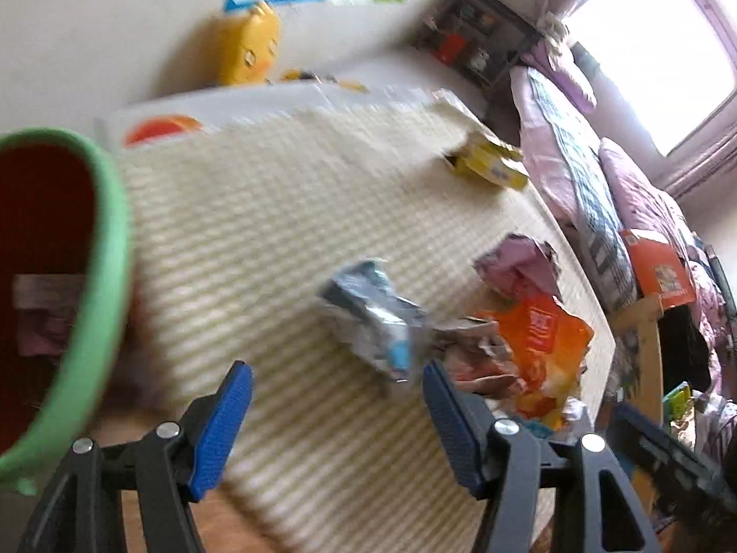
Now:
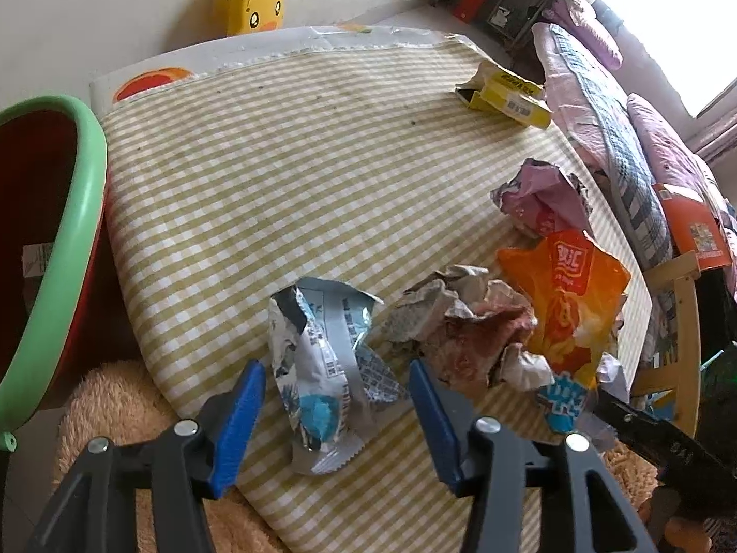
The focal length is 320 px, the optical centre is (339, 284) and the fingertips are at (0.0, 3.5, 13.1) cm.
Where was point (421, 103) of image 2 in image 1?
[412, 169]
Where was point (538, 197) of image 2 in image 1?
[515, 267]
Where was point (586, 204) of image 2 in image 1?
[556, 268]
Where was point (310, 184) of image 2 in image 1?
[316, 253]
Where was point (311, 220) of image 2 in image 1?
[318, 287]
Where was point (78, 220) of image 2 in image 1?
[106, 270]
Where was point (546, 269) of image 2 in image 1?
[519, 330]
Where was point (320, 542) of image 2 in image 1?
out of view
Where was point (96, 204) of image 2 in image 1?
[123, 257]
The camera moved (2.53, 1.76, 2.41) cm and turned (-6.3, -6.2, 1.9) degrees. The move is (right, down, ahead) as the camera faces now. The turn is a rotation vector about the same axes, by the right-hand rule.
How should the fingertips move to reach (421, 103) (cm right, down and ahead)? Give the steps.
Same point in image 1: (412, 169)
Lens distortion: too large to triangulate
Depth ≈ 26.0 cm
Right of the camera ≈ 7.8 cm
Down from the camera ≈ -17.2 cm
From the fingertips = (right, down, depth) − fingertips = (7.8, -17.2, 26.0) − (0.0, 3.5, 13.1) = (7.8, -20.7, 12.9) cm
Between the fingers? no
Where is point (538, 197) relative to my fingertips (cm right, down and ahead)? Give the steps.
Same point in image 1: (515, 267)
Lens distortion: too large to triangulate
Depth ≈ 18.9 cm
Right of the camera ≈ 14.2 cm
Down from the camera ≈ -6.2 cm
From the fingertips = (right, down, depth) − fingertips = (14.2, -6.2, 18.9) − (0.0, 3.5, 13.1) = (14.2, -9.7, 5.8) cm
Between the fingers? no
